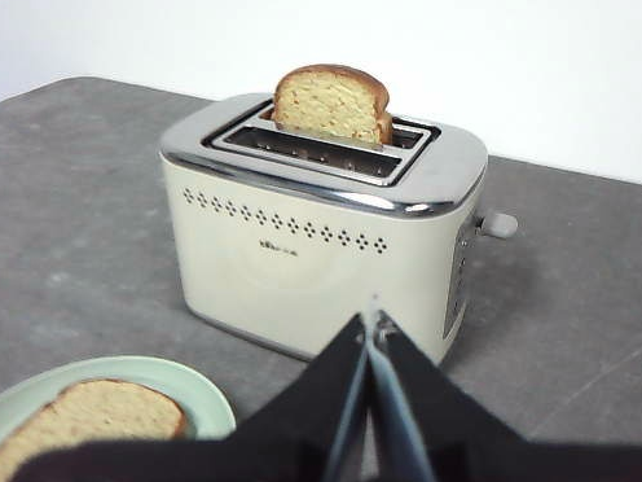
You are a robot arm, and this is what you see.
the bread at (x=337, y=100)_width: 54 mm
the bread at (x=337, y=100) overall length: 92 mm
